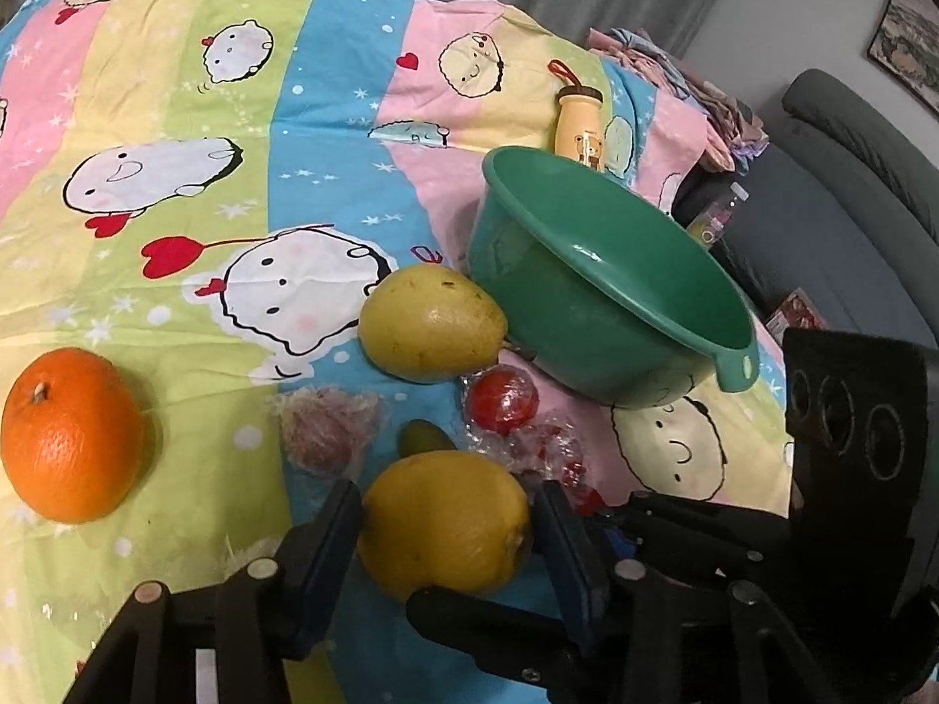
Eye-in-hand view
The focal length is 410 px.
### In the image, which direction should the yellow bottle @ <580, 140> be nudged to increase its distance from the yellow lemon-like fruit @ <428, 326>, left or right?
Right

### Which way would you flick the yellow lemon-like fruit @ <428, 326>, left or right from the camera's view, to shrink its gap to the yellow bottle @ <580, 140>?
Right

